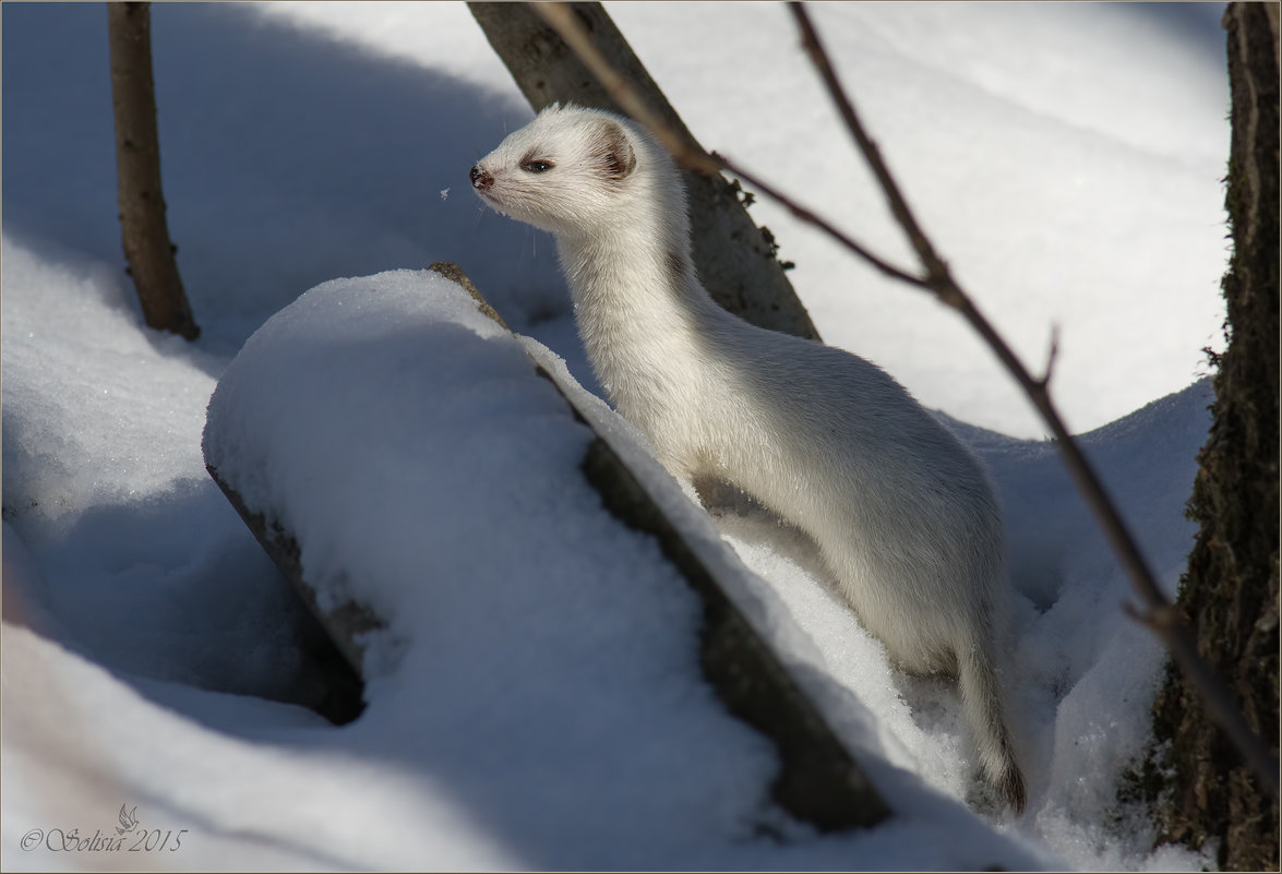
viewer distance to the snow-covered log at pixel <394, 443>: 41.0 centimetres
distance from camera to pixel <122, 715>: 38.2 centimetres
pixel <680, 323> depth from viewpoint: 55.4 centimetres
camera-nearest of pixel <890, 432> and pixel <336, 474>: pixel <336, 474>
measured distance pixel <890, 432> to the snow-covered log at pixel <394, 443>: 17.4 centimetres
